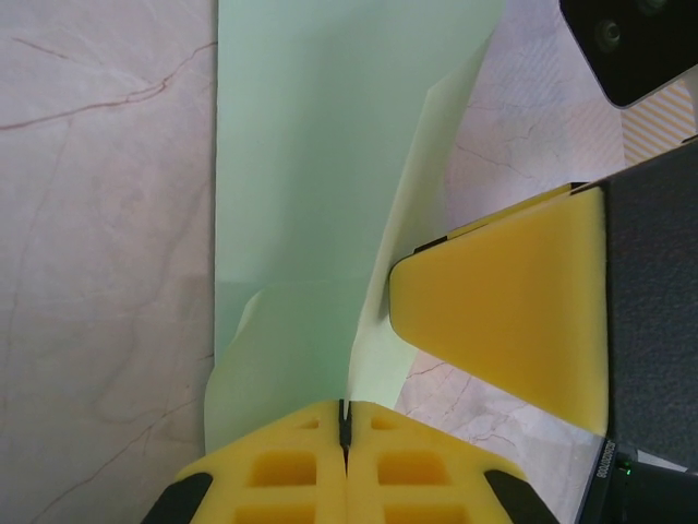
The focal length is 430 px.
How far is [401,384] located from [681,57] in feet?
0.369

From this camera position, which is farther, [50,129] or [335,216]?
[335,216]

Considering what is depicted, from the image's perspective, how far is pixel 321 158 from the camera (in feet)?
0.360

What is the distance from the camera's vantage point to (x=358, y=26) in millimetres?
122

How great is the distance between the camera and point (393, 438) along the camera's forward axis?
0.238ft

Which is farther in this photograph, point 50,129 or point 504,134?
point 504,134

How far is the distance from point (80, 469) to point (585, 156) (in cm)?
36.3

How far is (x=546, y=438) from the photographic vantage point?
9.29 inches

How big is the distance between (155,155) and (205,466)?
5.3 centimetres

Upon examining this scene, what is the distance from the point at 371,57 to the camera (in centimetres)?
12.7

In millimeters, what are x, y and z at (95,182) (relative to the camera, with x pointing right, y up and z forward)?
(-40, 13, 69)

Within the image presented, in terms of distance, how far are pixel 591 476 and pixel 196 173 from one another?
13.90 inches

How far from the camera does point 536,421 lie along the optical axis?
0.223m

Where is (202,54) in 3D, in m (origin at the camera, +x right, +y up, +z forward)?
(-0.028, 0.041, 0.084)

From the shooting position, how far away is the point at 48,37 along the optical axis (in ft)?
0.211

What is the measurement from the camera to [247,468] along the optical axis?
6.5 cm

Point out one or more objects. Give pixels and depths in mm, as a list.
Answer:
- green sheet (307, 164): 105 mm

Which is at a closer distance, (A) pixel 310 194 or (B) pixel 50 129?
(B) pixel 50 129
